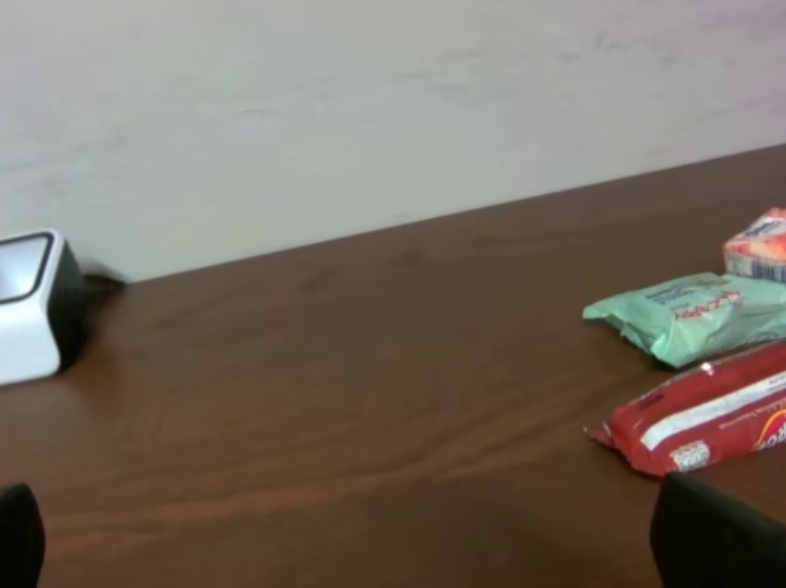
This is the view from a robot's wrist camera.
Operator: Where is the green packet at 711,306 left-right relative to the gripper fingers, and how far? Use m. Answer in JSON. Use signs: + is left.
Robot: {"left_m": -0.219}
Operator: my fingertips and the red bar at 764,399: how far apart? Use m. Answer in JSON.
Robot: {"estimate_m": 0.295}
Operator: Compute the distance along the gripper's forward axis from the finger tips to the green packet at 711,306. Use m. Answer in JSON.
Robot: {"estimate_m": 0.252}
